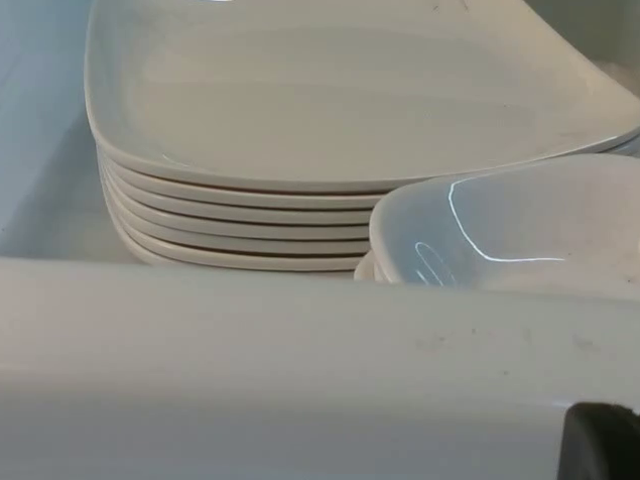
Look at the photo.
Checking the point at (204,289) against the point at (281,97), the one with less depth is the point at (204,289).
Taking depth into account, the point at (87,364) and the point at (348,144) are 28.4 centimetres apart.
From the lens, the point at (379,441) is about 12.7 centimetres away.
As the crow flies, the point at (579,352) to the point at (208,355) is 5.2 centimetres.
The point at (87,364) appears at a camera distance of 12.8 centimetres.
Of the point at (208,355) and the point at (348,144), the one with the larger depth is the point at (348,144).
